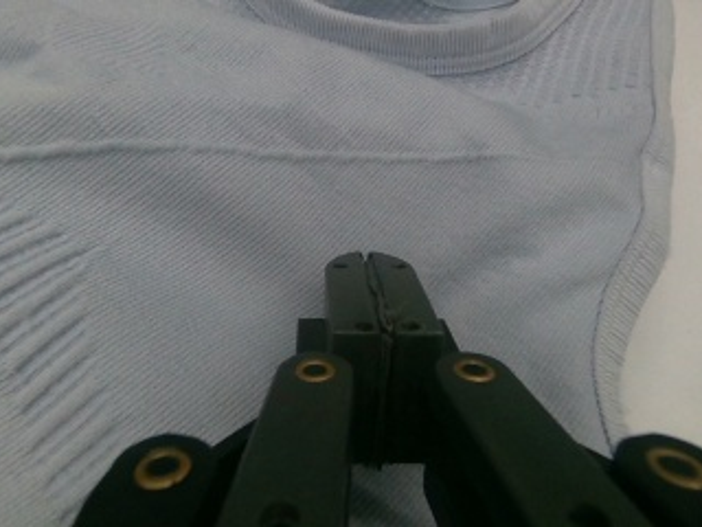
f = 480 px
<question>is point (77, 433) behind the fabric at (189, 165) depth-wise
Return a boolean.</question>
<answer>False</answer>
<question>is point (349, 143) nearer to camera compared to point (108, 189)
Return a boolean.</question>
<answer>False</answer>
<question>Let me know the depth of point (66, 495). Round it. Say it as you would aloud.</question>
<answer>Seven centimetres.</answer>
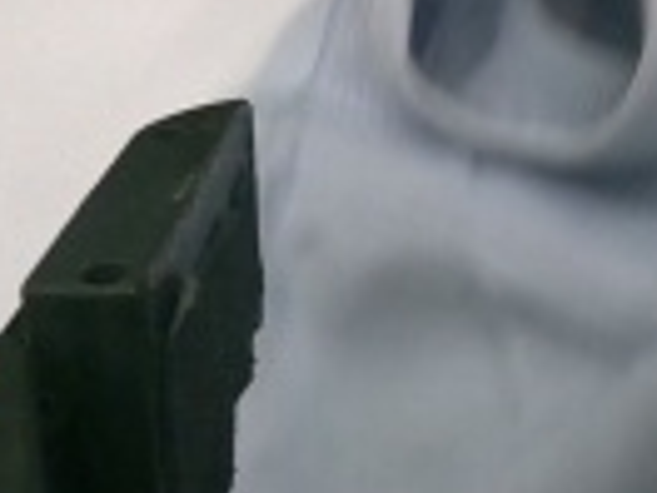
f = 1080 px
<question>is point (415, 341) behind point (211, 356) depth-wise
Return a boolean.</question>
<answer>True</answer>
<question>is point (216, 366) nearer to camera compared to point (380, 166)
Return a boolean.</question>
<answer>True</answer>
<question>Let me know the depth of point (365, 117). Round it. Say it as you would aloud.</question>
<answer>Twenty-five centimetres.</answer>
